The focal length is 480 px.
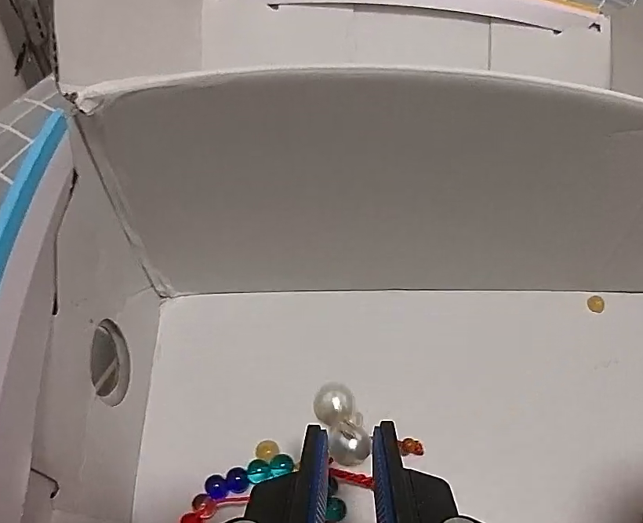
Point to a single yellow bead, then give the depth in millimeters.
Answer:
[594,305], 226 millimeters

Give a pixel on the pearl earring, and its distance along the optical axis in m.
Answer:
(339, 417), 0.129 m

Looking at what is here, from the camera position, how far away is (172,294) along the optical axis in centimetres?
23.3

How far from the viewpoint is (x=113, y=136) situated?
15.6 centimetres

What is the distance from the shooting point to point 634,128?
151 mm

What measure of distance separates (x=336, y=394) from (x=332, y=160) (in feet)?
0.274

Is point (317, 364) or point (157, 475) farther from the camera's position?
point (317, 364)

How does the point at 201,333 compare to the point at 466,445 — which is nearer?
the point at 466,445

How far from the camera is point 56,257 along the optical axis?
0.446 feet

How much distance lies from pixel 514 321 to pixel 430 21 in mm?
252

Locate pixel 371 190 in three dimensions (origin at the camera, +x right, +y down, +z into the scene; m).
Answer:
(0.019, -0.027, 0.183)

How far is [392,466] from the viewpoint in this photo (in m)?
0.092

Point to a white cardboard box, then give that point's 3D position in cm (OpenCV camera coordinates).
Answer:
(430, 221), at (4.4, -1.7, 19.5)

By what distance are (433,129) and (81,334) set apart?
141 mm

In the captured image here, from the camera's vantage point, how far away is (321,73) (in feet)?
0.472

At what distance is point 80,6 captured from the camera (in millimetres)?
148

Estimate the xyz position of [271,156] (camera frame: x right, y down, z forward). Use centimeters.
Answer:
(-1.8, -3.8, 17.0)

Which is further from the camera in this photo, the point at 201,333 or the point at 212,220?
the point at 201,333

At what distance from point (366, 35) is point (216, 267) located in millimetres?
235

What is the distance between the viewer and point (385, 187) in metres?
0.181
